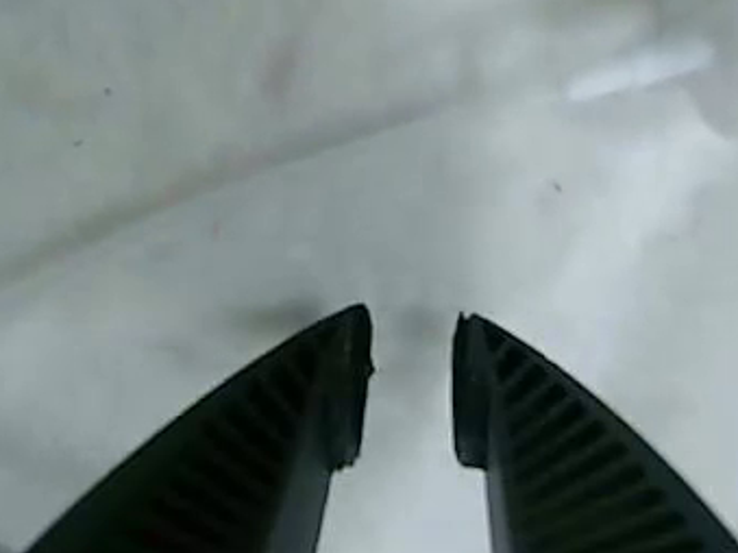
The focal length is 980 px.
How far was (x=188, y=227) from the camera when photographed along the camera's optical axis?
0.127 meters

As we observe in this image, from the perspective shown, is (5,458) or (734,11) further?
(5,458)

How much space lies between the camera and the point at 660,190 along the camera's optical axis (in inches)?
5.01

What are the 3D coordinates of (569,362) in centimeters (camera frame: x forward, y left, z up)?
(13.4, -2.8, -1.2)

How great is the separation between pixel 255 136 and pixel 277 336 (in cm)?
2.7

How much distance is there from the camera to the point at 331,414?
116 mm

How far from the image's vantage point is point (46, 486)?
0.447ft

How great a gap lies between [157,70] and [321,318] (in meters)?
0.038

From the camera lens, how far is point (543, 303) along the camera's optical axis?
5.16 inches

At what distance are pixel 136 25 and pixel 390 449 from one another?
0.065 metres

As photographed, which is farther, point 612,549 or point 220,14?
point 220,14

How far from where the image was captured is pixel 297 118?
12.4cm

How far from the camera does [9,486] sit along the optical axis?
136 millimetres

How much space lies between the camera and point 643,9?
0.397 ft

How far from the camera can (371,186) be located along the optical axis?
0.126m

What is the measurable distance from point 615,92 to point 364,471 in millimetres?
62

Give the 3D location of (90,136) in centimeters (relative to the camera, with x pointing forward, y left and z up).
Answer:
(12.4, 3.4, 1.7)

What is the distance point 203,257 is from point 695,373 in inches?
2.71

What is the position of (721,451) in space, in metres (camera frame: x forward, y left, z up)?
(0.138, -0.050, -0.025)

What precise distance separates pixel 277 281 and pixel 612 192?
46 mm
